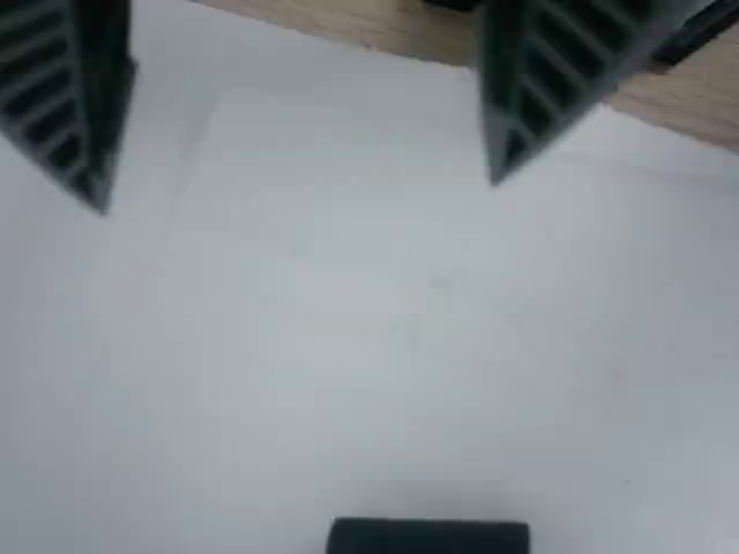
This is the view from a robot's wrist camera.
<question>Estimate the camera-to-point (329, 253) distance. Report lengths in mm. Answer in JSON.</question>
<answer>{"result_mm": 215}</answer>
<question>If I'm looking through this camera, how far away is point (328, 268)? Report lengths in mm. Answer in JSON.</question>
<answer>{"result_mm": 216}</answer>
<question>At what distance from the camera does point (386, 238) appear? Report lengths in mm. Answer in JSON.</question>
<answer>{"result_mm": 212}</answer>
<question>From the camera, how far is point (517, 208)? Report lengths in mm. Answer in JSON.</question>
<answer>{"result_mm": 205}</answer>
